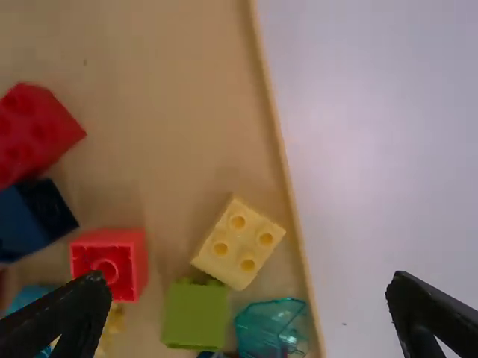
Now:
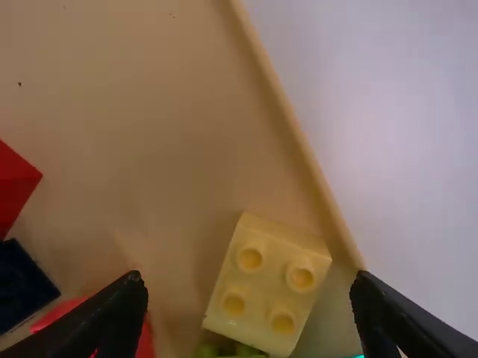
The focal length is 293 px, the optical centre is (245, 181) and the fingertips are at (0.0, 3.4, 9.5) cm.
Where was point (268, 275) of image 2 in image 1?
[246, 234]
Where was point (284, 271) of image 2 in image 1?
[256, 233]
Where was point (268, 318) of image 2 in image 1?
[239, 261]
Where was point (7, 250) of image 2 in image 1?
[44, 186]
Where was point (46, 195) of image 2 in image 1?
[85, 150]
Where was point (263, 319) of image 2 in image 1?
[235, 261]
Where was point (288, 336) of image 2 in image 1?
[248, 274]
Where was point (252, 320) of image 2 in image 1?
[228, 260]
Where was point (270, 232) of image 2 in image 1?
[253, 209]
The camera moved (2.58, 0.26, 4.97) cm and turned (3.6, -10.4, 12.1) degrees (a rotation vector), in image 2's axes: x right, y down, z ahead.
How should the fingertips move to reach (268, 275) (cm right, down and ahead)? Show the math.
Match in image 1: (246, 234)
Lens distortion: small
With the camera's turn undone = (246, 234) rotated by (-3.6, 10.4, -12.1) degrees = (313, 247)
Shift in x = 313 - 268 = 45 px
Pixels from centre = 313 - 245 = 68 px
Depth = (focal length × move right - pixels from centre × move ahead) / shift = (293 × 2.58 - 68 × 4.97) / 45 = (755.94 - 337.96) / 45 = 417.98 / 45 = 9.3 cm
Right of the camera = (x - centre x) × depth / focal length = (268 - 245) × 9.3 / 293 = 0.7 cm
Down from the camera = (y - centre y) × depth / focal length = (275 - 181) × 9.3 / 293 = 3.0 cm
From the fingertips = (right, down, depth) - fingertips = (0.7, 3.0, 9.3) - (0.0, 3.4, 9.5) = (0.7, -0.4, -0.2) cm
Would closing now pinch that exact spot? yes
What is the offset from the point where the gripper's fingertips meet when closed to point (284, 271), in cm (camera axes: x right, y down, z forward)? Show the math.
Match in image 1: (256, 233)
Lens distortion: small
With the camera's turn undone = (256, 233) rotated by (-3.6, 10.4, -12.1) degrees = (324, 244)
Shift in x = 324 - 284 = 40 px
Pixels from centre = 324 - 245 = 79 px
Depth = (focal length × move right - pixels from centre × move ahead) / shift = (293 × 2.58 - 79 × 4.97) / 40 = (755.94 - 392.63) / 40 = 363.31 / 40 = 9.1 cm
Right of the camera = (x - centre x) × depth / focal length = (284 - 245) × 9.1 / 293 = 1.2 cm
Down from the camera = (y - centre y) × depth / focal length = (271 - 181) × 9.1 / 293 = 2.8 cm
From the fingertips = (right, down, depth) - fingertips = (1.2, 2.8, 9.1) - (0.0, 3.4, 9.5) = (1.2, -0.6, -0.4) cm
Would closing now pinch that exact spot? yes
